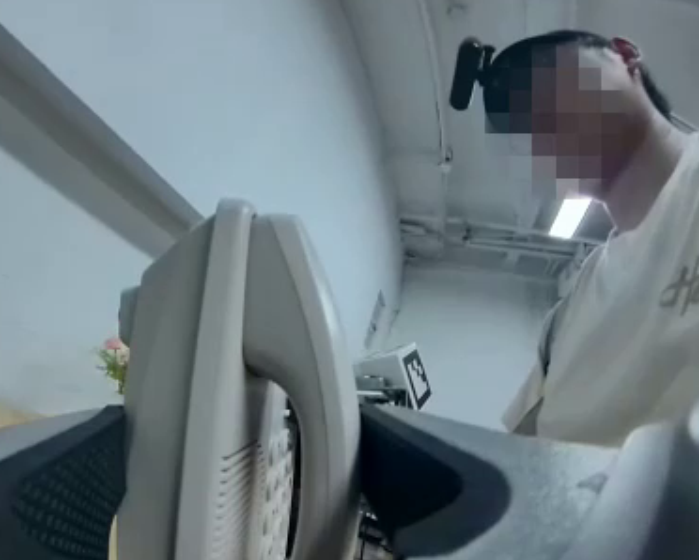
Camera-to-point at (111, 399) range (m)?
0.639
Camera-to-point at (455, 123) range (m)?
2.047
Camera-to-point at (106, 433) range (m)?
0.067
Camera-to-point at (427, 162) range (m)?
2.414
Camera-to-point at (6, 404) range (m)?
0.331
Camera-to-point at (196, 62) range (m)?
0.586
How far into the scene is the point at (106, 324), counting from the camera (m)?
0.607
